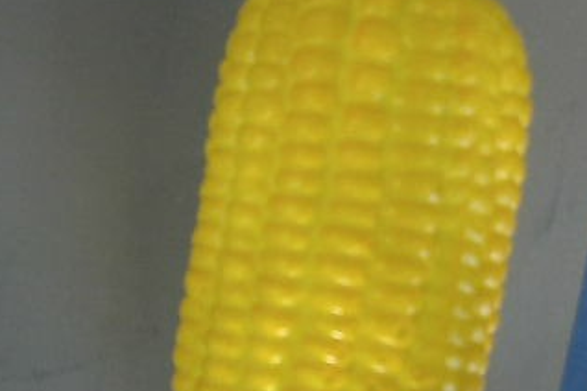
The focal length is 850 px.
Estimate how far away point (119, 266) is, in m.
0.180
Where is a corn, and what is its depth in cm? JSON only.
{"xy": [368, 133], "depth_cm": 12.5}
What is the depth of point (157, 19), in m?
0.178
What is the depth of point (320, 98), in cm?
12.7
